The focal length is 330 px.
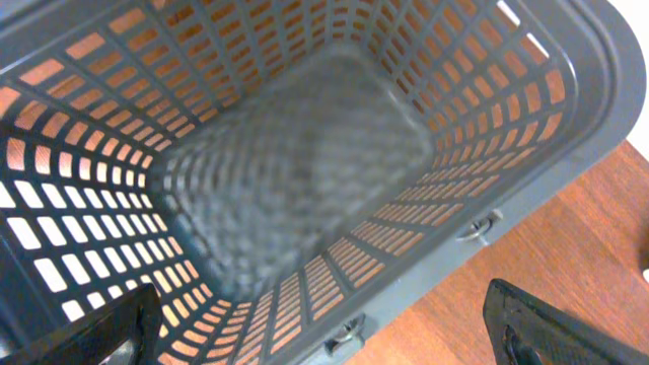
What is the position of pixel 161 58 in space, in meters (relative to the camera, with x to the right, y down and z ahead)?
(-0.155, -0.118, 0.308)

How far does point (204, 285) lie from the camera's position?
0.416 m

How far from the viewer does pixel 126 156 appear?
38.7 centimetres

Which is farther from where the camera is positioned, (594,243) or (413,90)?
(594,243)

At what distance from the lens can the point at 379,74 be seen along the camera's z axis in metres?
0.473

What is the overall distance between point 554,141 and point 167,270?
379 mm

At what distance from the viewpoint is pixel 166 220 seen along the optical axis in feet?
1.410

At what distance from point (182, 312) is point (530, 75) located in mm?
389

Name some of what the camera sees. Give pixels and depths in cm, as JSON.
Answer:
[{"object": "basket", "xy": [599, 91], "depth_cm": 22.0}]

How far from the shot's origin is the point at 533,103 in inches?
11.14

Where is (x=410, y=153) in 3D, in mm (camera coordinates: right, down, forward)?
(119, -42, 465)

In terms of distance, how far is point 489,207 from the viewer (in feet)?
0.670

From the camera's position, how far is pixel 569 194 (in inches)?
19.57

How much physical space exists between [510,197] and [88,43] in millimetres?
321

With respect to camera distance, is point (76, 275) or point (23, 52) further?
point (76, 275)

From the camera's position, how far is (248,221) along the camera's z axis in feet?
1.453

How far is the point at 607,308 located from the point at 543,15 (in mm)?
460
